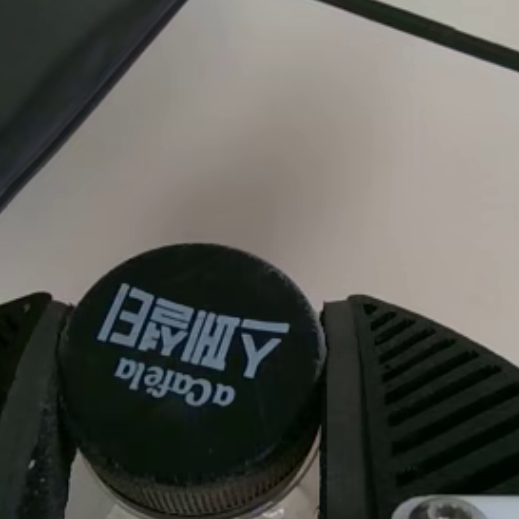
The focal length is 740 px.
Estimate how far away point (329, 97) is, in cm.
42.1
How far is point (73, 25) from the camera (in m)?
0.377
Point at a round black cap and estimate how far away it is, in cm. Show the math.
Position in the image: (194, 352)
Edge pixels: (177, 518), (201, 245)
Apparent size = sqrt((201 - 177)^2 + (518 - 245)^2) = 274 px
Actual size ≈ 4.2 cm
Depth = focal length * actual size / apparent size = 740 * 4.2 / 274 = 11.3 cm
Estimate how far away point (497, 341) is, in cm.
33.8
